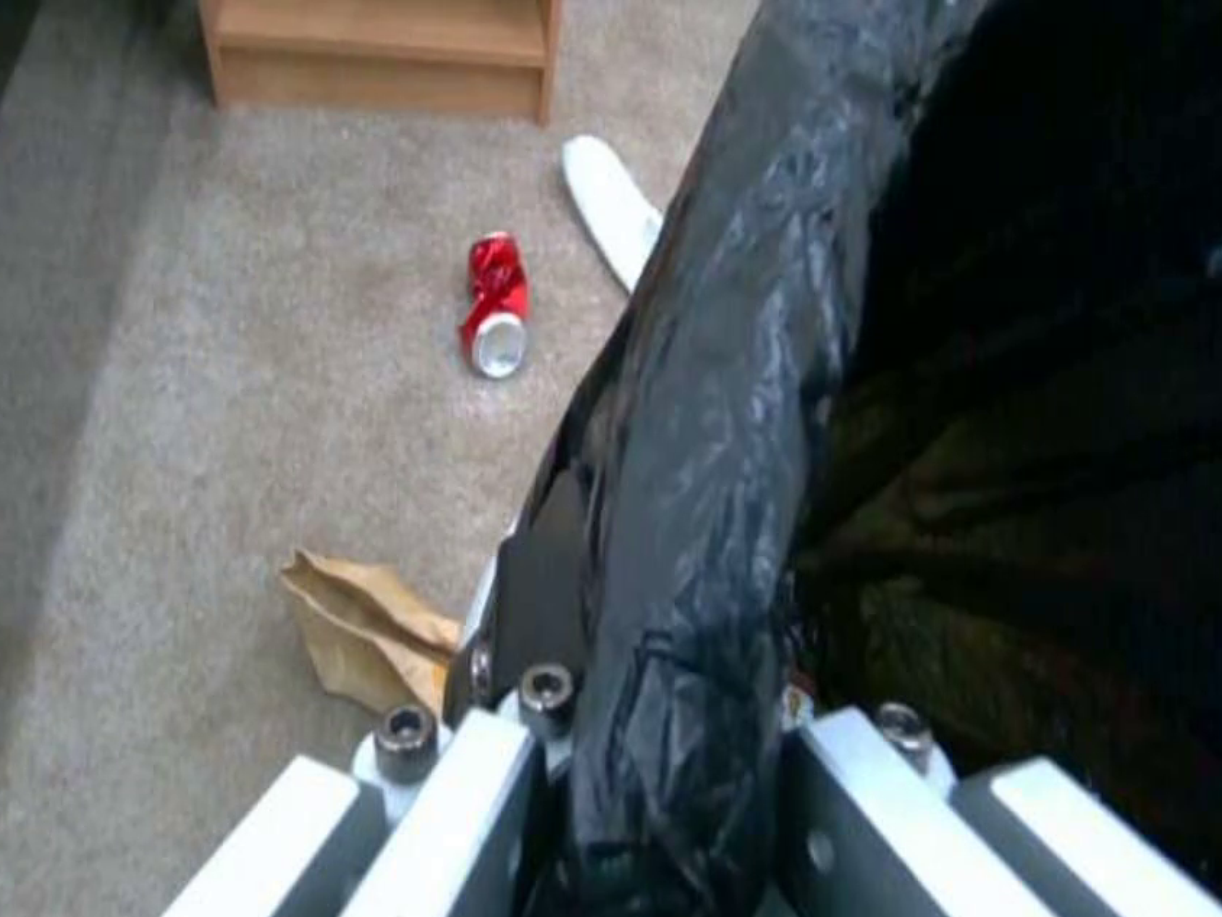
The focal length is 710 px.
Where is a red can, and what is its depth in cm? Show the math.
Position in the image: (491, 304)
Opposite edges: (470, 302), (528, 309)
Size in pixels = √((528 − 470)² + (309 − 302)²) = 58 px
Actual size ≈ 5.7 cm
Distance from the camera = focal length × actual size / size in pixels = 710 × 5.7 / 58 = 69.8 cm
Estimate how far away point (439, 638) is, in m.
0.511
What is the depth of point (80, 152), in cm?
75.0
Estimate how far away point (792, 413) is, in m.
0.080
